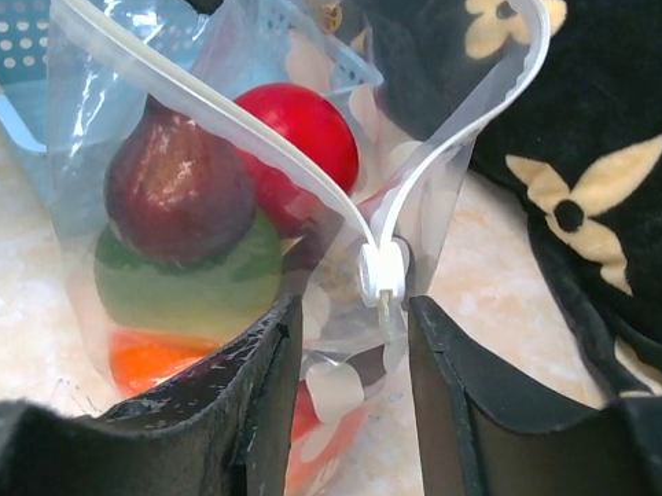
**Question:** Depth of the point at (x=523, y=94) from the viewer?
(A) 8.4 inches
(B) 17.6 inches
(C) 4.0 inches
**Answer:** B

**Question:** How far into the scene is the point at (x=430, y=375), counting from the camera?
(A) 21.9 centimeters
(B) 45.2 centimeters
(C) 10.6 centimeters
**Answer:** C

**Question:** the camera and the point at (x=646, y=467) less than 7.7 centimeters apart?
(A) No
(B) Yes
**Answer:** B

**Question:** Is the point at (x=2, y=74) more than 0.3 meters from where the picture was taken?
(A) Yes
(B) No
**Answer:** A

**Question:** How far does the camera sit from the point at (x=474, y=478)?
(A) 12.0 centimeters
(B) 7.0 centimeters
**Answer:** B

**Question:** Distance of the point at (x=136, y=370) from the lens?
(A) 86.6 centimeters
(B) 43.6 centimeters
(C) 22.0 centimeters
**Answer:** C

